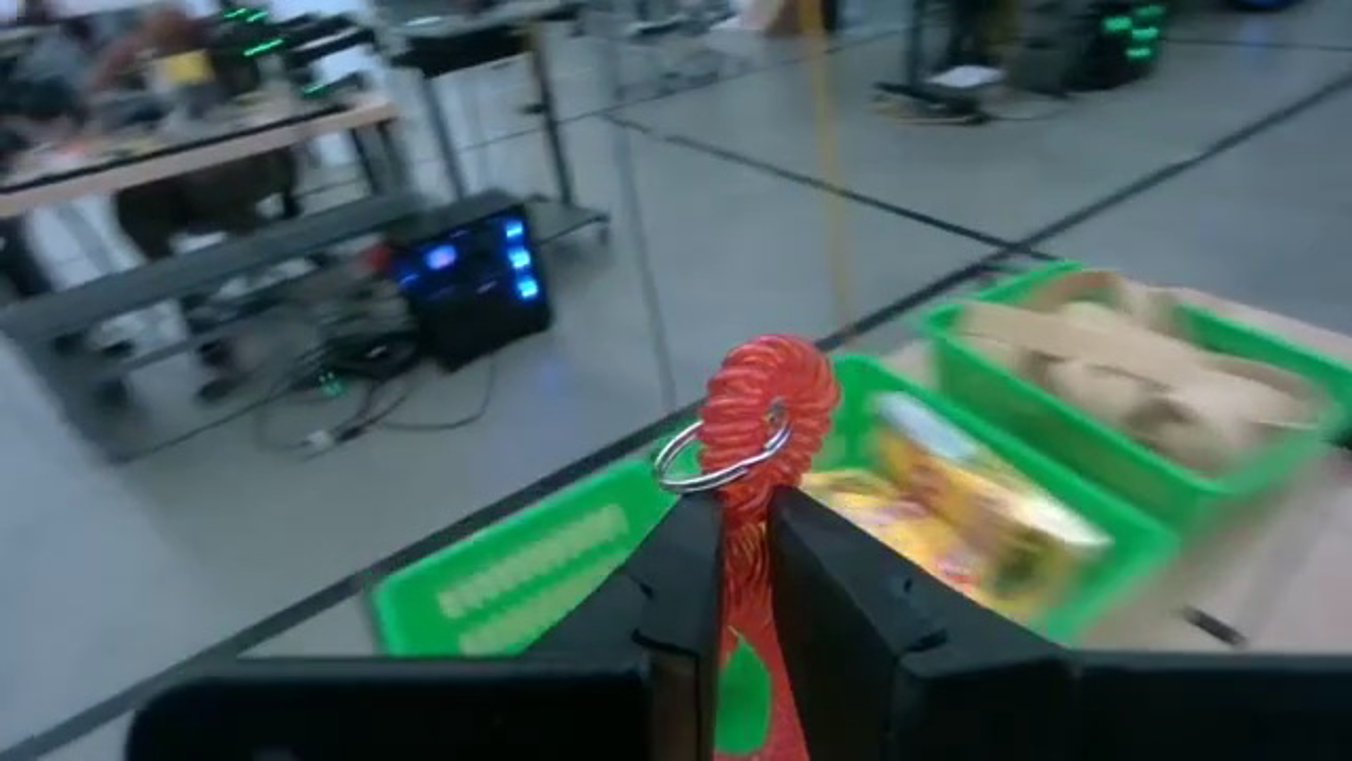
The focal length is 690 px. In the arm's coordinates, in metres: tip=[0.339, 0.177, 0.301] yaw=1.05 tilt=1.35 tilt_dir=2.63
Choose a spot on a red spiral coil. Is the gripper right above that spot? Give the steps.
Red spiral coil: at (761, 423)
Where the gripper would land: (744, 506)
Error right in the picture ≈ 0.003 m
Error up in the picture ≈ 0.004 m
Picture right, in the arm's axes = (cos(yaw), sin(yaw)) = (cos(1.05), sin(1.05)) = (0.498, 0.867)
Picture up, in the arm's axes = (-sin(yaw), cos(yaw)) = (-0.867, 0.498)
Move = error right · picture right + error up · picture up = 0.003 · (0.498, 0.867) + 0.004 · (-0.867, 0.498) = (-0.002, 0.005) m
Target = tip + move = (0.339, 0.177) + (-0.002, 0.005) = (0.337, 0.182) m
Length of the move = √((-0.002)² + 0.005²) = 0.005 m
Lined up (within 0.02 m)? 0.005 < 0.02, so yes
